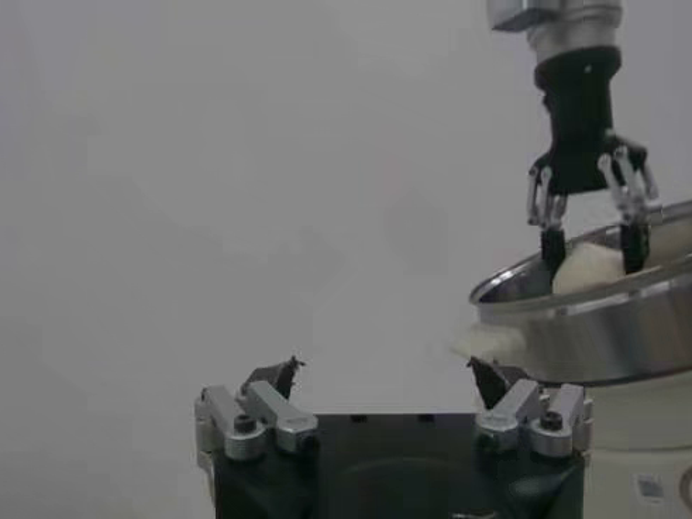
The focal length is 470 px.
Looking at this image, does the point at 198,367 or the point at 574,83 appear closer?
the point at 574,83

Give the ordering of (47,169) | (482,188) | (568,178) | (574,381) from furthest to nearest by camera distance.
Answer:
(482,188) → (47,169) → (568,178) → (574,381)

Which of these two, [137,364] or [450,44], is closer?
[137,364]

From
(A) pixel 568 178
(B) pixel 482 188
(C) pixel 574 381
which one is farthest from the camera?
(B) pixel 482 188

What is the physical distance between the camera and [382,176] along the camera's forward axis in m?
0.686

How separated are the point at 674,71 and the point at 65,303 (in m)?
1.090

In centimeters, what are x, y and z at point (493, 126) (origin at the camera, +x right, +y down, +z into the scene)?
(23.8, -21.3, 73.7)

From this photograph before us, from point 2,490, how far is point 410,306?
573 millimetres

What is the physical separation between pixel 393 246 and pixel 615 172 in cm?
37.0

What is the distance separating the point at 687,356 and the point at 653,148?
2.276ft

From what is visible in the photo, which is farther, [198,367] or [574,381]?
[198,367]

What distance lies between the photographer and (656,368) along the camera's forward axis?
28.8 cm

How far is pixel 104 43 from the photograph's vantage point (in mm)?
607

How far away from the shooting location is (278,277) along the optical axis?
2.128 ft

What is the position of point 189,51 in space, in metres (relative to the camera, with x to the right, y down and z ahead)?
(-0.210, -0.279, 0.629)

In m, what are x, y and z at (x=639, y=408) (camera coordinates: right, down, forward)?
(0.195, 0.099, 0.299)

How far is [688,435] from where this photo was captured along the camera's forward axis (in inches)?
11.35

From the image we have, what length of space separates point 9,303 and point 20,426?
0.503 feet

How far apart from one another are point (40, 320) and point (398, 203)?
500 mm

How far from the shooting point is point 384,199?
685 millimetres

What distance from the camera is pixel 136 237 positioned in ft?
2.009

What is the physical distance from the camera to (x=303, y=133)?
662mm

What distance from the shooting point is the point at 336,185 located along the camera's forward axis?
67.0 centimetres
